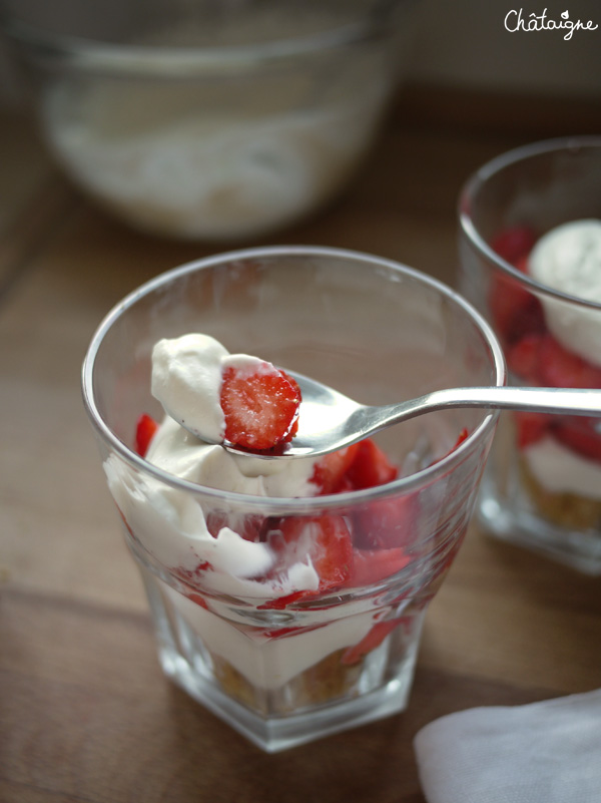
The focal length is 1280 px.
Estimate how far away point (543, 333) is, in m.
0.311
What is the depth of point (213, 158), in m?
0.414
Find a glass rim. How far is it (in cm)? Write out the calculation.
Pixel: (288, 501)
Endpoints: (81, 375), (502, 384)
Apparent size = √((502 - 81)² + (384 - 375)²) = 421 px
Actual size ≈ 8.4 cm
Depth = focal length × actual size / apparent size = 1280 × 8.4 / 421 = 25.5 cm
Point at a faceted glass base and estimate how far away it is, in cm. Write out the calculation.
Pixel: (298, 695)
Endpoints: (160, 661), (407, 699)
Apparent size = √((407 - 160)² + (699 - 661)²) = 250 px
Actual size ≈ 5.7 cm
Depth = focal length × actual size / apparent size = 1280 × 5.7 / 250 = 29.2 cm
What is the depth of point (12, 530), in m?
0.341
